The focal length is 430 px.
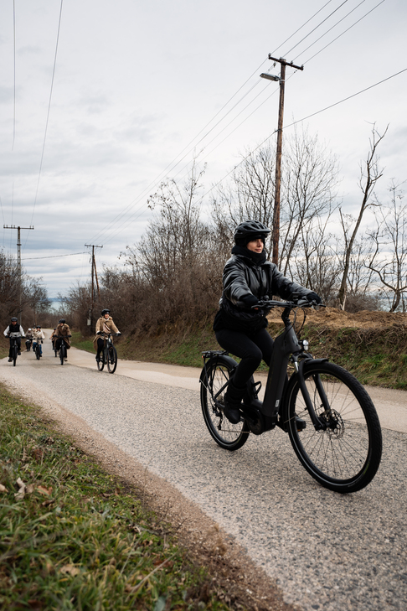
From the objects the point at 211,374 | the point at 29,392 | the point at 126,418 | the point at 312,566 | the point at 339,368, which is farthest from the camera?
the point at 29,392

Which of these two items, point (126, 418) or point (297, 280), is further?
point (297, 280)

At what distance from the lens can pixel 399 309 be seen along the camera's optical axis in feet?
60.3

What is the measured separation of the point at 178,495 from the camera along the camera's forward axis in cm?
338

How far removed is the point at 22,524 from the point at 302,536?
1.70 m

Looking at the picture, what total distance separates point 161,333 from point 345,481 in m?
22.4

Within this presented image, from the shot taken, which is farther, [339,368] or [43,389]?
[43,389]

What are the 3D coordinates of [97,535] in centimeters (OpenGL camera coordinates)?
(-53, -114, -214)

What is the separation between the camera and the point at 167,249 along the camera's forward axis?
27.7m

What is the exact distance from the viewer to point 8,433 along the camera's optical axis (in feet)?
13.1

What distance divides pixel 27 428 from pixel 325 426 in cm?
317

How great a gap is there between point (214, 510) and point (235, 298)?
5.60 feet

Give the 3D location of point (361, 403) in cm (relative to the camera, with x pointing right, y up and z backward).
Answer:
(113, -70, -307)

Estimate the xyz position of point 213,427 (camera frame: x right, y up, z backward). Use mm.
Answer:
(119, -1381, -4891)

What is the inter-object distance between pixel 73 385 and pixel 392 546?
29.3 ft

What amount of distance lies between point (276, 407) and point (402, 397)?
526 centimetres

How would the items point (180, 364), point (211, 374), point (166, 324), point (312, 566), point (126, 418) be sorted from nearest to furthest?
point (312, 566) < point (211, 374) < point (126, 418) < point (180, 364) < point (166, 324)

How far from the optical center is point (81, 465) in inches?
145

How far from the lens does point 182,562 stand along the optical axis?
229 centimetres

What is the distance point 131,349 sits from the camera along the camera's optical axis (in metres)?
27.1

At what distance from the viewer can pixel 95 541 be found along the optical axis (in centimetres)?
206

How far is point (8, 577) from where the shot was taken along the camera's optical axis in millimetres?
1682

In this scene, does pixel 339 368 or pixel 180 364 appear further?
pixel 180 364
